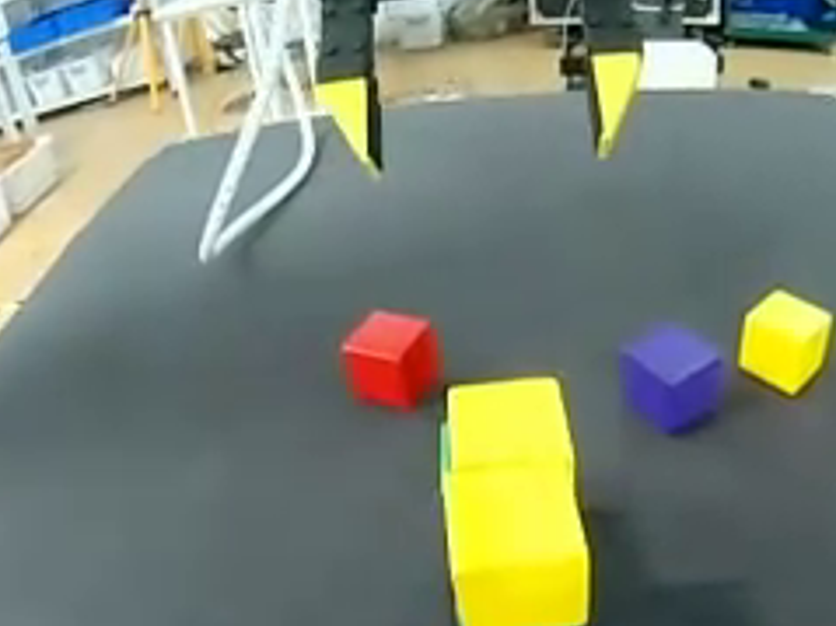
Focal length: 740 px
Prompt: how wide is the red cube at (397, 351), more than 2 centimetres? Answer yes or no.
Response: Yes

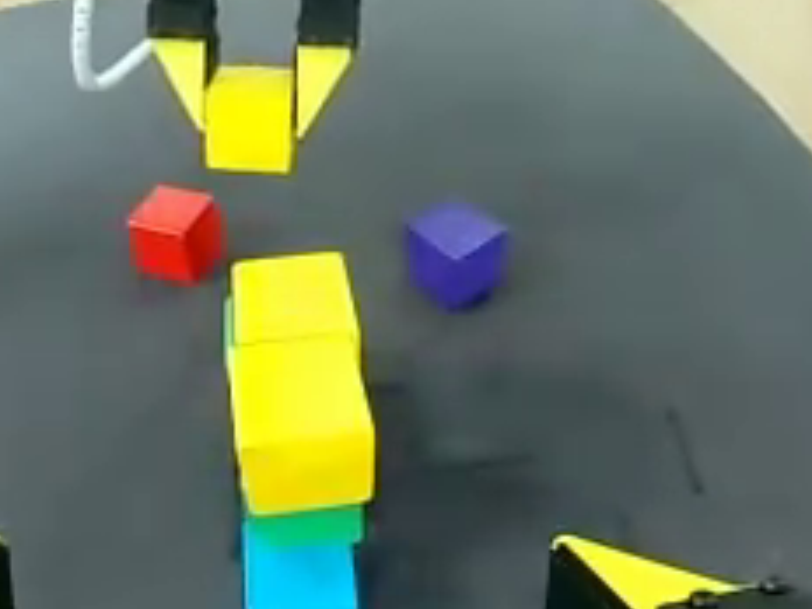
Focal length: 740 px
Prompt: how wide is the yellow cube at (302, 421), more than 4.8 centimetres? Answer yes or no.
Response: No

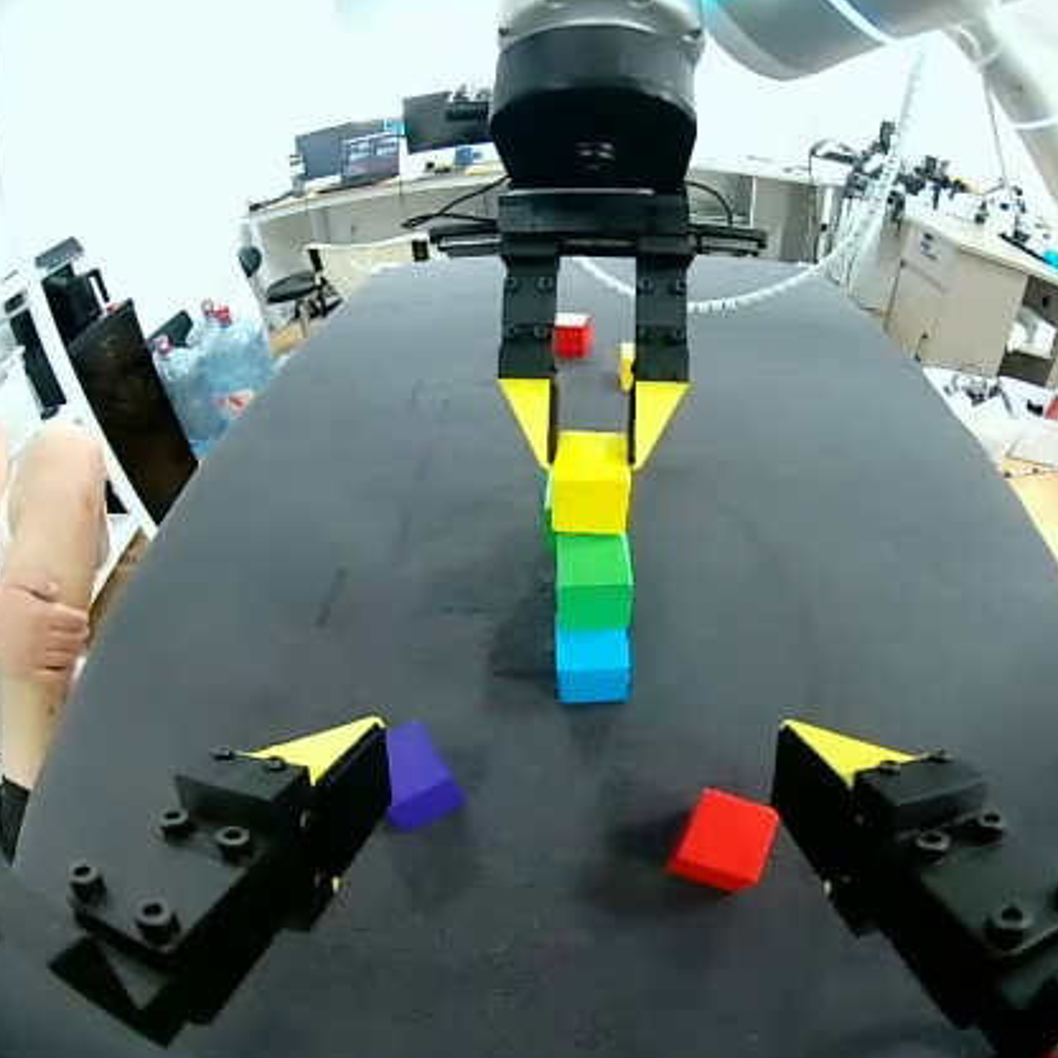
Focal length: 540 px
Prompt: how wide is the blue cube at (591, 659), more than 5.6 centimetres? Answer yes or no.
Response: No

